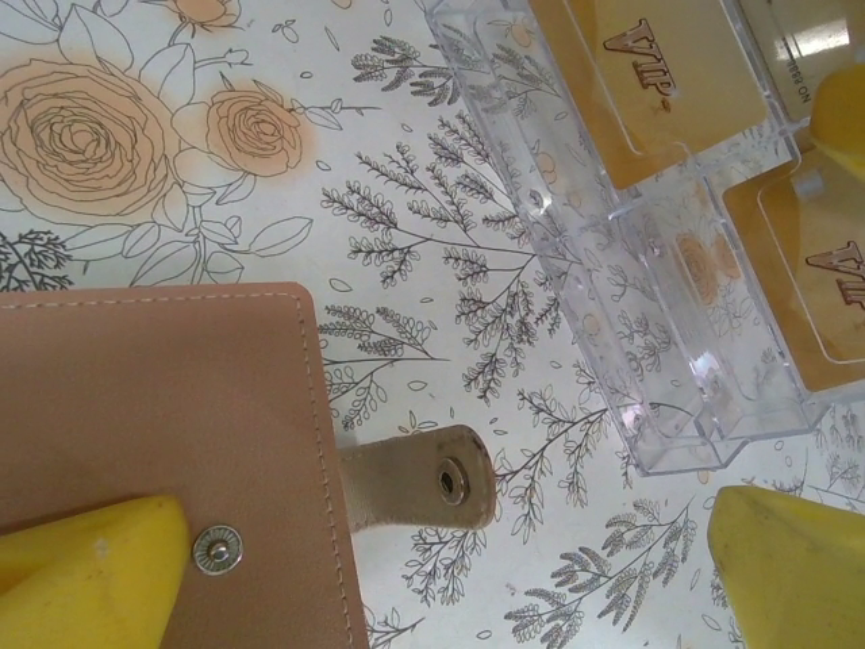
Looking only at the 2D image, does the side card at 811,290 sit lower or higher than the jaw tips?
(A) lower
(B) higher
(B)
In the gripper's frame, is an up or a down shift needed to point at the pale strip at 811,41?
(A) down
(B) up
(B)
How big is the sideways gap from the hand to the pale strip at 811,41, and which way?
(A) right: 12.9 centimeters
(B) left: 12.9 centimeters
(A)
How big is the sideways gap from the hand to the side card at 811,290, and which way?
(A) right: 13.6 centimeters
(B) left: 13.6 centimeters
(A)
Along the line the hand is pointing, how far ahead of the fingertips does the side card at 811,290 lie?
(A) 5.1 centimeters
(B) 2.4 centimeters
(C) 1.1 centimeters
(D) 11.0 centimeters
(D)
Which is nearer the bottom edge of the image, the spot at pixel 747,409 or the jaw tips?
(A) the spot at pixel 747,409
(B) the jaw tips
(B)
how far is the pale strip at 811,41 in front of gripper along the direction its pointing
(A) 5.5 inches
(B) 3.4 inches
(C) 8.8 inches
(A)
